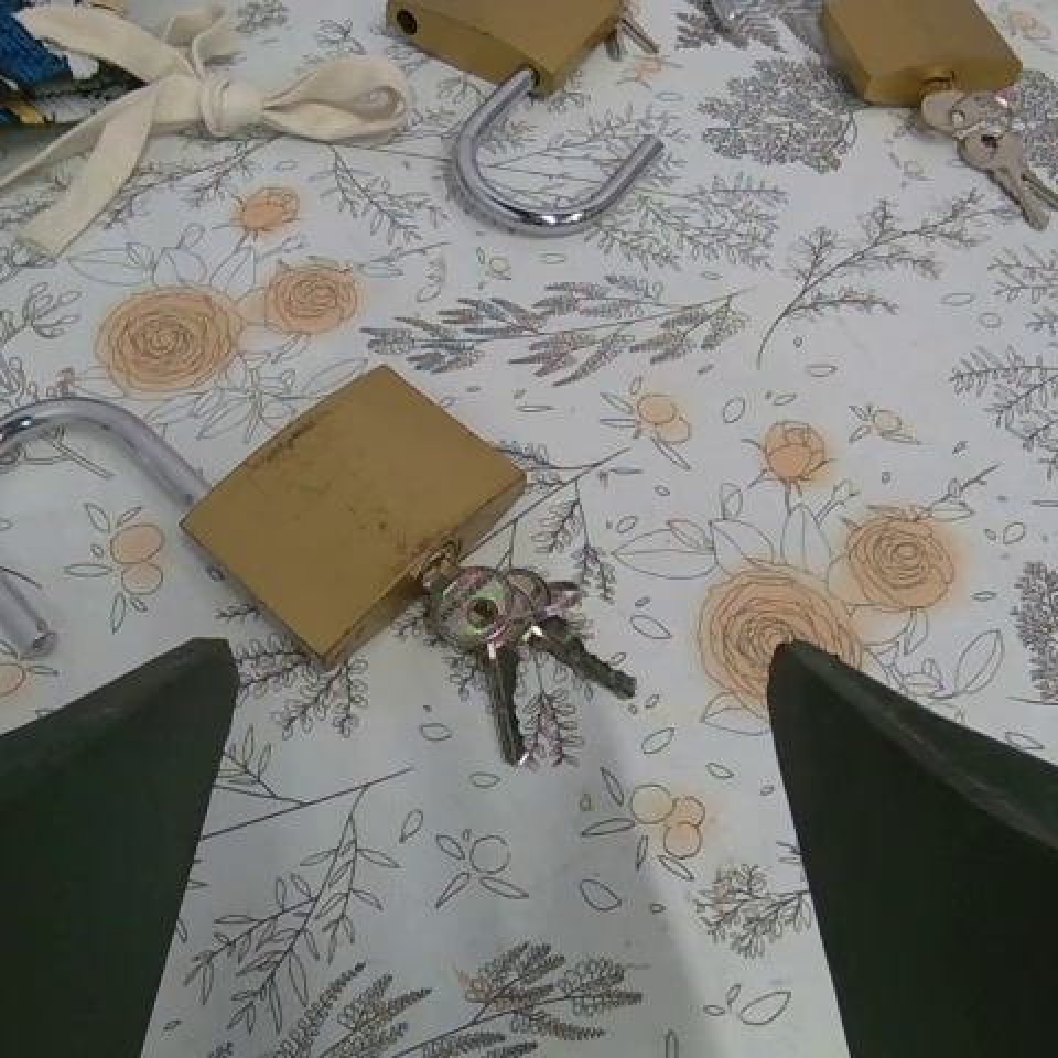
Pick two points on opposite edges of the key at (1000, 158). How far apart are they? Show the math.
Physical size ≈ 3.6 cm
Edge pixels: (975, 133), (1049, 205)
Size in pixels = √((1049 − 975)² + (205 − 133)²) = 103 px
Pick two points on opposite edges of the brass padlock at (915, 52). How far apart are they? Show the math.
Physical size ≈ 6.1 cm
Edge pixels: (834, 52), (1015, 52)
Size in pixels = 1015 − 834 = 181 px
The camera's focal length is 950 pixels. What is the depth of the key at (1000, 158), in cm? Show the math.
Distance from the camera = focal length × physical size / size in pixels = 950 × 3.6 / 103 = 33.2 cm
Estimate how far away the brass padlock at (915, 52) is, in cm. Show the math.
Distance from the camera = focal length × physical size / size in pixels = 950 × 6.1 / 181 = 32.0 cm
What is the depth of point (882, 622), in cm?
23.0
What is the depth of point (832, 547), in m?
0.239
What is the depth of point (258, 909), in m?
0.192
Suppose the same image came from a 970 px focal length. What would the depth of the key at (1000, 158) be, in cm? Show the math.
Distance from the camera = focal length × physical size / size in pixels = 970 × 3.6 / 103 = 33.9 cm
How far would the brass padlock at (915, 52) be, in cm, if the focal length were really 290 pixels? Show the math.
Distance from the camera = focal length × physical size / size in pixels = 290 × 6.1 / 181 = 9.8 cm
